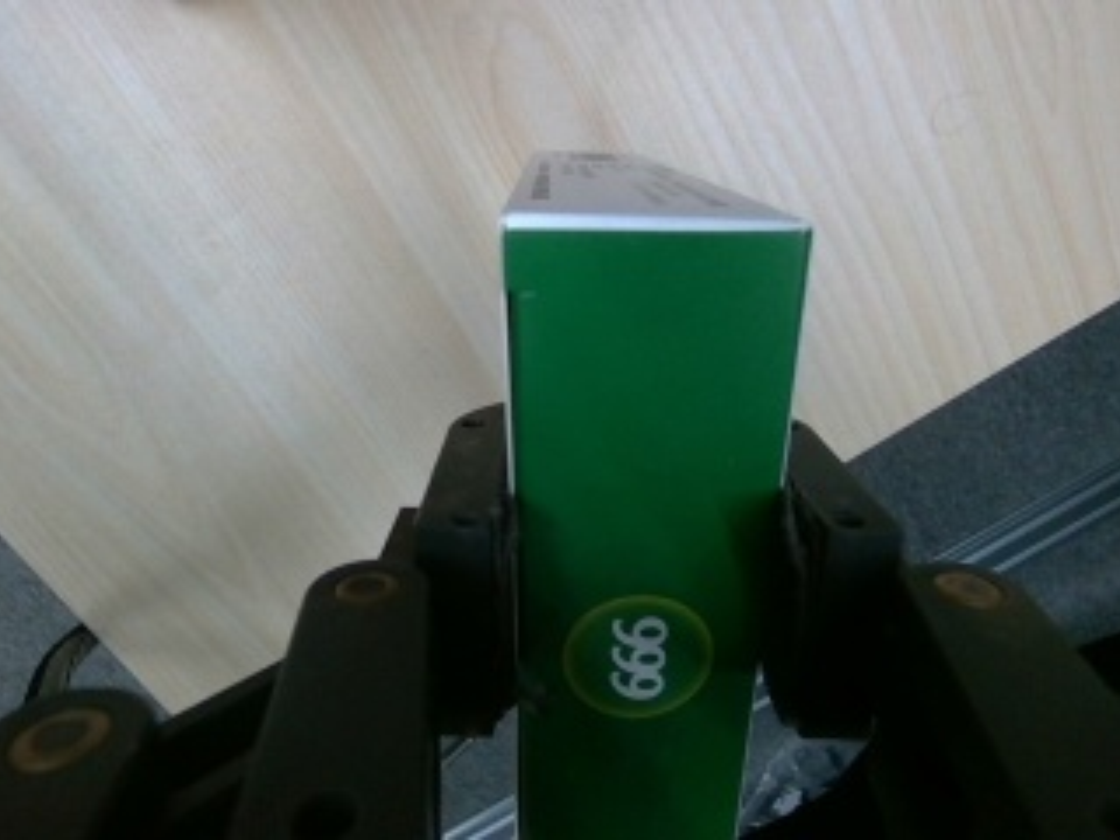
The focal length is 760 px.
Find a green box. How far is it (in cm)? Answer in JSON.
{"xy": [656, 267], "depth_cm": 7.3}
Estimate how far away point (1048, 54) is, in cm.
28.2
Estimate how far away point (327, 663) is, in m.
0.063
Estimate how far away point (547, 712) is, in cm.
9.1
